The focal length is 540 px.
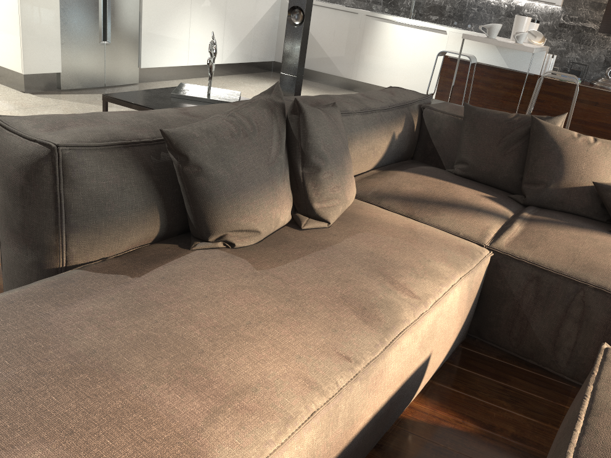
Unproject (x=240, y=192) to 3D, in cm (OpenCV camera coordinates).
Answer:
(-17, -10, 145)

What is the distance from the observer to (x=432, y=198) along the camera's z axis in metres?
2.10

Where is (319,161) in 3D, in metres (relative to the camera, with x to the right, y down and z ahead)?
(0.04, -0.21, 1.65)

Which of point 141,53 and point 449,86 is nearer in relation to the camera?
point 141,53

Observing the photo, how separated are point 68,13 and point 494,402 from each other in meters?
4.32

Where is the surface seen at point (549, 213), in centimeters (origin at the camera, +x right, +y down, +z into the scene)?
(98, -6, 209)

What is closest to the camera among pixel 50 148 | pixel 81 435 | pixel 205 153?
pixel 81 435

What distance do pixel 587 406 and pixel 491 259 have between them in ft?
2.54

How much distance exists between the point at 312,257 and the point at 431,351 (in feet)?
1.38

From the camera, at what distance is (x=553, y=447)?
1.13 metres

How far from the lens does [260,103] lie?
1595 millimetres

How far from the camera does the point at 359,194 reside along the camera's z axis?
2.13 meters

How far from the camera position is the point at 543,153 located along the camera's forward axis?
219 centimetres

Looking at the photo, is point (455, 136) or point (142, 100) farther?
point (455, 136)

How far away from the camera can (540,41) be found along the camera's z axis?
5969 mm

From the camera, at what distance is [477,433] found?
1540mm

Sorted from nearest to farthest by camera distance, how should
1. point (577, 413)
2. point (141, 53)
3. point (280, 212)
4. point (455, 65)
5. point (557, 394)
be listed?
point (577, 413), point (280, 212), point (557, 394), point (141, 53), point (455, 65)

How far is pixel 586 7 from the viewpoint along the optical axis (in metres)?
6.15

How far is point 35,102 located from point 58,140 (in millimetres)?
3300

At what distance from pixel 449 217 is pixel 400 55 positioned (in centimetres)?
514

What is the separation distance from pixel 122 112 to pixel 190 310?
26.7 inches

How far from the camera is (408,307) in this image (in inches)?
53.7

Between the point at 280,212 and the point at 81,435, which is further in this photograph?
the point at 280,212
